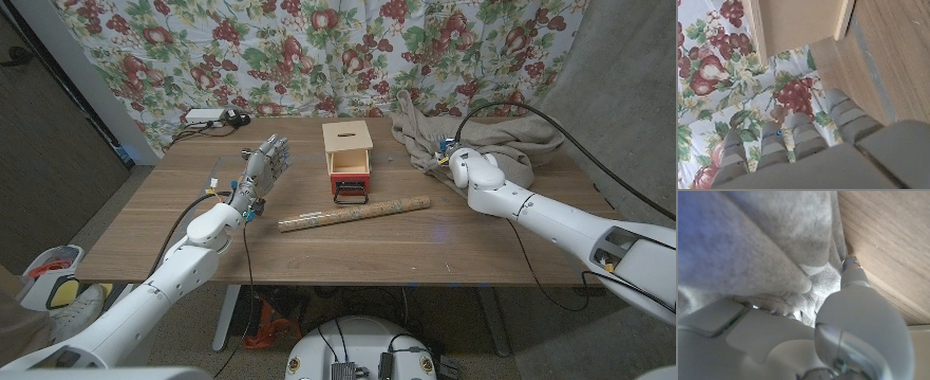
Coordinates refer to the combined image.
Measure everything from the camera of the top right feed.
Give the depth of point (904, 37) relative to the camera. I need it in cm. Leave out the unit.
26.9

110 cm: is point (749, 93) farther than that from the camera?
No.

i need the depth for point (733, 13)
I need it in cm. Leave out the unit.
63.5

I need to know which is nearer the camera, point (694, 132) or point (783, 42).
point (783, 42)

Checking: how far is point (706, 180) from my camera right now (cm)? Leave out the unit.
55.3

Give the depth of point (823, 13) relative to the camera. I need it in cm. Leave out the unit.
33.6

If you measured straight from point (783, 42) to point (733, 13) with a ruler, what would you get (cm)? Leave out the unit.
33.0

